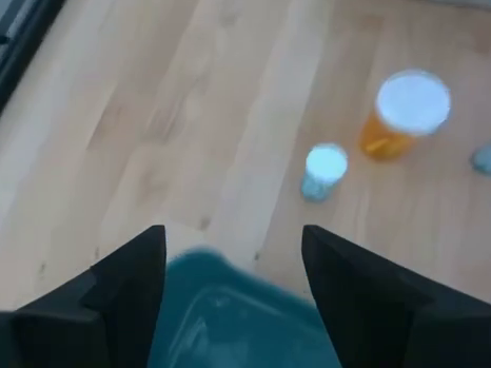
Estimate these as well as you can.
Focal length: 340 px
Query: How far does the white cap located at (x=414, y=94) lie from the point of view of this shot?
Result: 22.8 cm
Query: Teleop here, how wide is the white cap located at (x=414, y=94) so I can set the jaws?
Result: 4.5 cm
